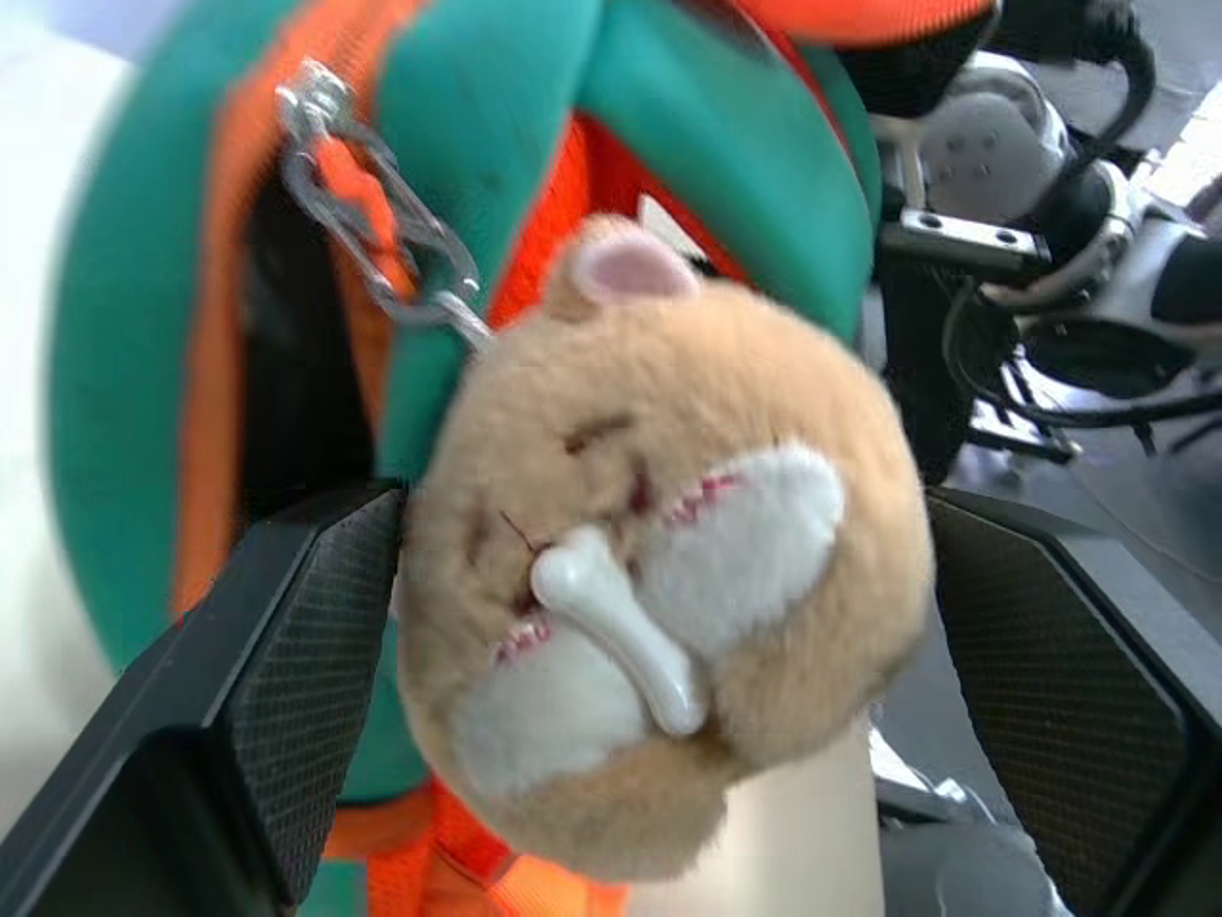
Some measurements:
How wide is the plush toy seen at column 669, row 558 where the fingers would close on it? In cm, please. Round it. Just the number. 6
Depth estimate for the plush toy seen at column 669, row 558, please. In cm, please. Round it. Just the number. 8
